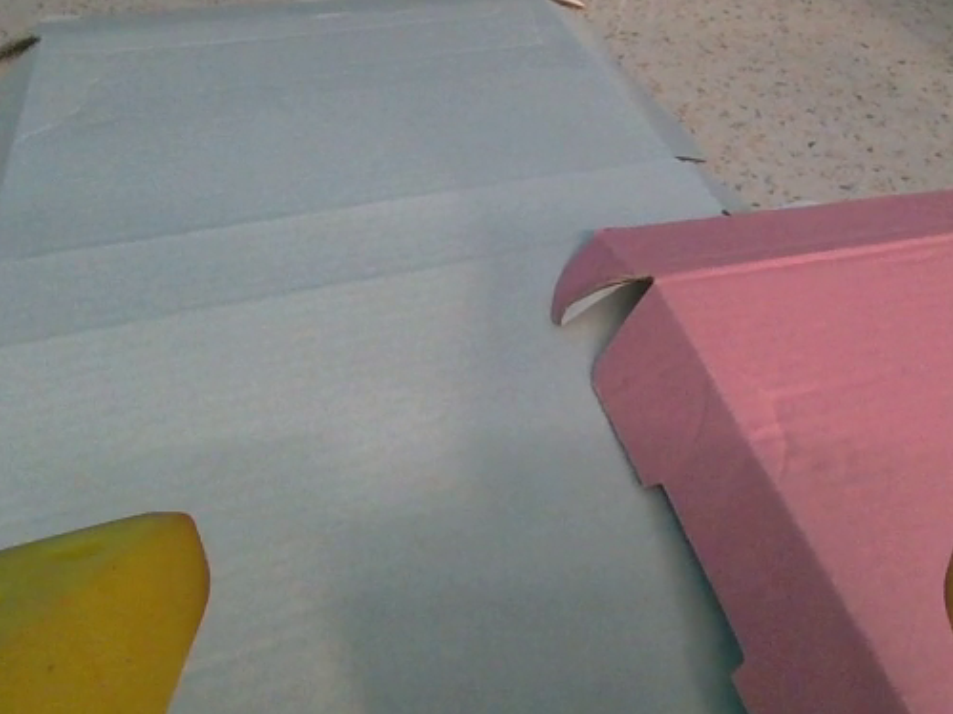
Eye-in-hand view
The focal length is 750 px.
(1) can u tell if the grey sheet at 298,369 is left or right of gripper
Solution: left
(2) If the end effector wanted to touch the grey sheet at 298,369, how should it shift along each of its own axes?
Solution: left by 0.064 m / down by 0.023 m / forward by 0.077 m
